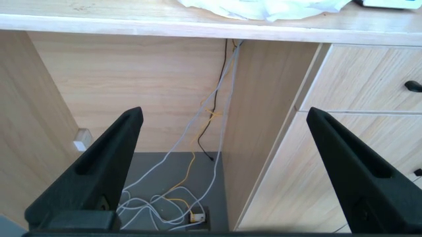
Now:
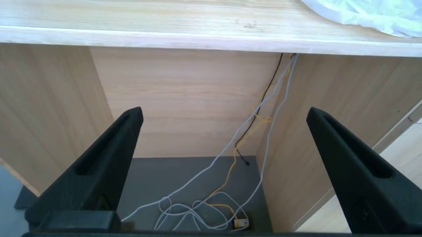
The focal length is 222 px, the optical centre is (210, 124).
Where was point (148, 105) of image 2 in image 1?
[103, 99]
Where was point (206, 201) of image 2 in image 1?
[165, 196]
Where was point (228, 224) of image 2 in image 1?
[184, 219]
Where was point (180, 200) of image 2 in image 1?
[138, 194]
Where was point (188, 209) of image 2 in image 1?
[145, 203]
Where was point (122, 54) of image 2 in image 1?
[66, 47]
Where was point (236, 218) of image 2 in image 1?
[191, 213]
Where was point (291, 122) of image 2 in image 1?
[238, 117]
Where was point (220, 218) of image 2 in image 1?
[177, 212]
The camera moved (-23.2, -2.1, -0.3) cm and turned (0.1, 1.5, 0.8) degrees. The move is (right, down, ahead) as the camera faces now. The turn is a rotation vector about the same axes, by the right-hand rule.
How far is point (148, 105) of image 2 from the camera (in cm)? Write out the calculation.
Match in image 1: (103, 99)
Lens distortion: small
Without the rotation = (103, 99) rotated by (-0.1, -1.5, -0.8) degrees = (95, 101)
Shift in x = 95 - 148 = -53 px
Pixels from centre = 95 - 210 = -115 px
Depth = (focal length * move right - pixels from centre * move ahead) / shift = (222 * (-23.2) - (-115) * (-0.3)) / (-53) = (-5150.4 - 34.5) / (-53) = -5184.9 / (-53) = 97.8 cm
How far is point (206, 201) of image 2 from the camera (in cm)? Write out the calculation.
Match in image 1: (165, 196)
Lens distortion: small
Without the rotation = (165, 196) rotated by (-0.1, -1.5, -0.8) degrees = (160, 198)
Shift in x = 160 - 206 = -46 px
Pixels from centre = 160 - 210 = -50 px
Depth = (focal length * move right - pixels from centre * move ahead) / shift = (222 * (-23.2) - (-50) * (-0.3)) / (-46) = (-5150.4 - 15) / (-46) = -5165.4 / (-46) = 112.3 cm
